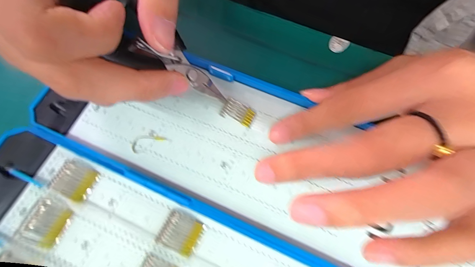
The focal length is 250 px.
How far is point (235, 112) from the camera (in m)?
0.16
